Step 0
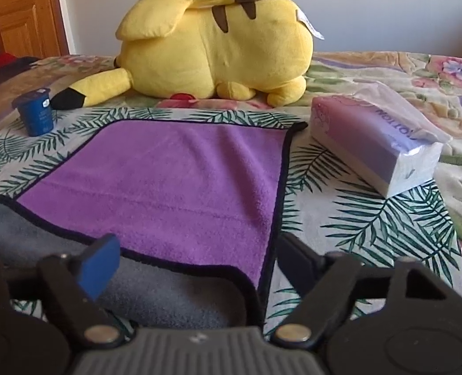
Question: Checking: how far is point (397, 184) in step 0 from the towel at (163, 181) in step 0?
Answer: about 248 millimetres

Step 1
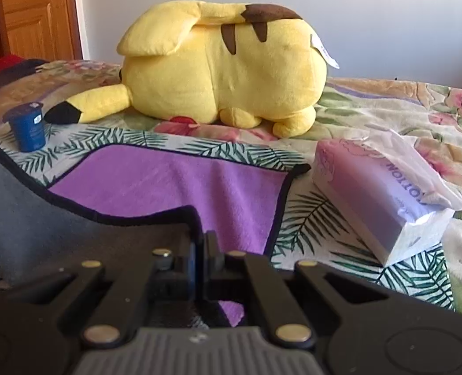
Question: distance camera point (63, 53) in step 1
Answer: about 1587 millimetres

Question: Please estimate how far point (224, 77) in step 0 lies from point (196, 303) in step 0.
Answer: about 465 millimetres

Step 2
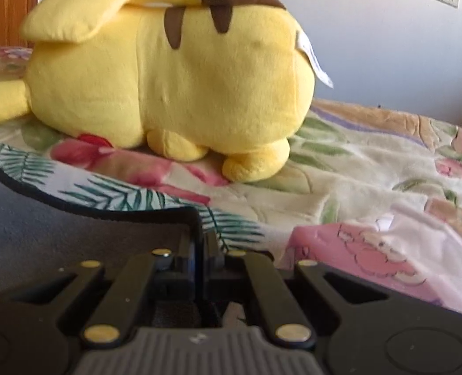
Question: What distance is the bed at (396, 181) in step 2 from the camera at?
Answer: about 418 millimetres

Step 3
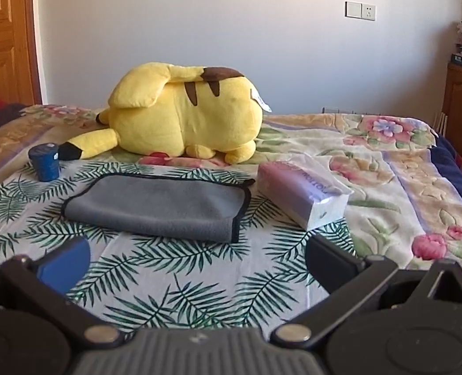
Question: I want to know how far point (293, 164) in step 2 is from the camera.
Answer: about 403 millimetres

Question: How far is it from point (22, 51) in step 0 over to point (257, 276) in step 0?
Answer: about 1755 millimetres

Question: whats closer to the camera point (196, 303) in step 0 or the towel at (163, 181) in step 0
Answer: point (196, 303) in step 0

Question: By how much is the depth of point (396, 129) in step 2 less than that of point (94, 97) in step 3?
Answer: 1313 millimetres

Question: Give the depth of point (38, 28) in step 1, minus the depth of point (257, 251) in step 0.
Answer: 1092 millimetres

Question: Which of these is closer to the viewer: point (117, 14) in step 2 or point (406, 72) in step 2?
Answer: point (117, 14) in step 2

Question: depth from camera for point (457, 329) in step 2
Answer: about 53 millimetres

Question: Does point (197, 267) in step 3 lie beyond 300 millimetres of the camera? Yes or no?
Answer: yes

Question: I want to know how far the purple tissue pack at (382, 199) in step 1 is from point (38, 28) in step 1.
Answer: about 1790 millimetres

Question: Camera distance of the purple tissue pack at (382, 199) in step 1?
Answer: about 273 millimetres

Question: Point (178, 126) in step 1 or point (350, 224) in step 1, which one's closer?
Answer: point (350, 224) in step 1

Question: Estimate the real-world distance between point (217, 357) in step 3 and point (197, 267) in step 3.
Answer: about 386 millimetres

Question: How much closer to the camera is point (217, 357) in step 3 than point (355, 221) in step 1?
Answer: 260 millimetres

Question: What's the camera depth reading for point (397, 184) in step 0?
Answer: about 307 millimetres

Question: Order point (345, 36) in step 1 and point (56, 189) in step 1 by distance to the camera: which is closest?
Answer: point (56, 189) in step 1

